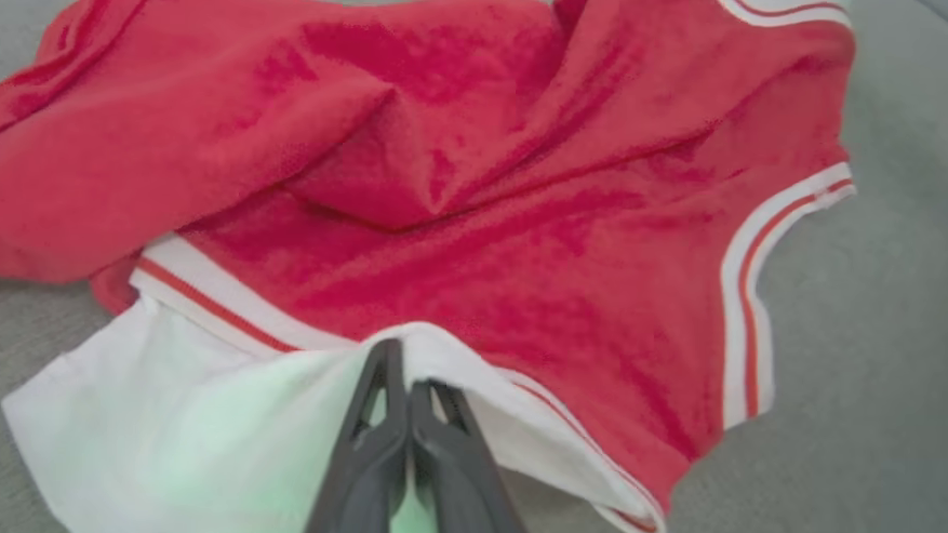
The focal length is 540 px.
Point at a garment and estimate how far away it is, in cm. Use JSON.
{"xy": [501, 177], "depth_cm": 19.5}
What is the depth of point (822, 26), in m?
0.26
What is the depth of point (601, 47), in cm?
21.8
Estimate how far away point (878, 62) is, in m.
0.33
